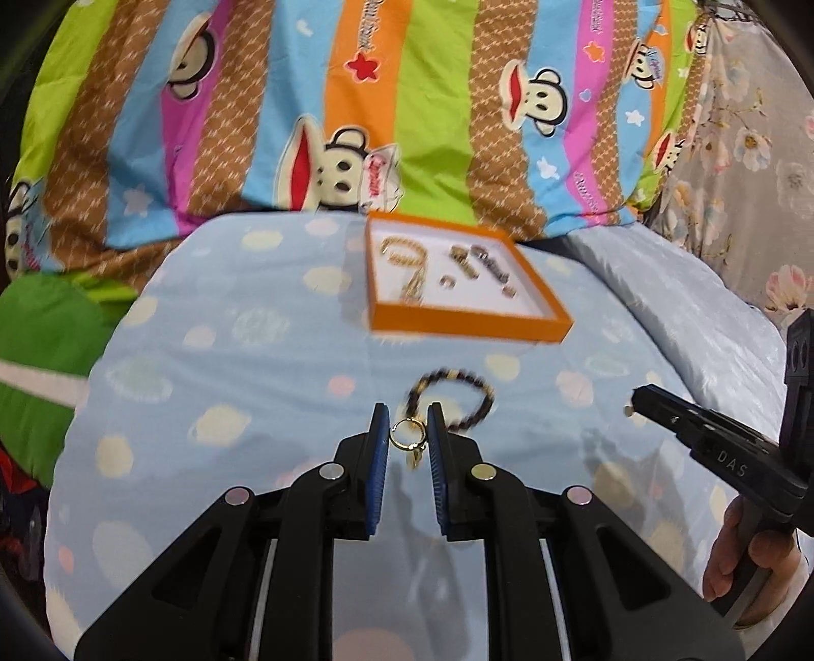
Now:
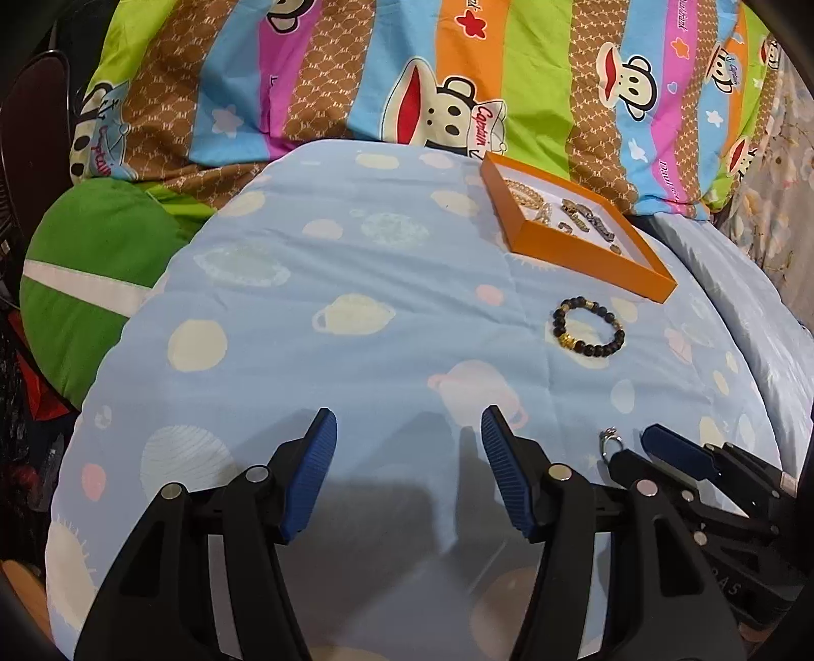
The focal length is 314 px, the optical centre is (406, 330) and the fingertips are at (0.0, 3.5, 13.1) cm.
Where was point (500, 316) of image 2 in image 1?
[349, 407]
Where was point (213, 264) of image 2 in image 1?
[119, 380]
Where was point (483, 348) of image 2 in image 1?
[324, 445]
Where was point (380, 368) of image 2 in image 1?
[237, 472]
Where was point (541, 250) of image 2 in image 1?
[401, 325]
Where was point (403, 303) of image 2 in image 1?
[258, 409]
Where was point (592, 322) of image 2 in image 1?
[455, 393]
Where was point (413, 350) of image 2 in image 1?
[263, 453]
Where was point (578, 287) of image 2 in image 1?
[445, 354]
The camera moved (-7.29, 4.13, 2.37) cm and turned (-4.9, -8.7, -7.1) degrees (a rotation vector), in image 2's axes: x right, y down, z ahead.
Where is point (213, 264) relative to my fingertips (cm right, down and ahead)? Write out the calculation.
Match in image 1: (119, 380)
Lens distortion: too large to triangulate
Estimated depth: about 17.7 cm
Right of the camera: about -12.8 cm
Down from the camera: about -4.4 cm
Offset = (right, down, depth) - fingertips = (-12.8, -4.4, 17.7) - (0.0, 3.5, 13.1) = (-12.8, -7.9, 4.6) cm
Between the fingers? no
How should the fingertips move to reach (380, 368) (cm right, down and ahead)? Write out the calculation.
Match in image 1: (237, 472)
Lens distortion: too large to triangulate
Estimated depth: about 15.2 cm
Right of the camera = (x - centre x) * depth / focal length = (380 - 406) * 15.2 / 314 = -1.3 cm
Down from the camera = (y - centre y) * depth / focal length = (368 - 330) * 15.2 / 314 = 1.8 cm
Offset = (right, down, depth) - fingertips = (-1.3, 1.8, 15.2) - (0.0, 3.5, 13.1) = (-1.3, -1.7, 2.1) cm
Between the fingers? no
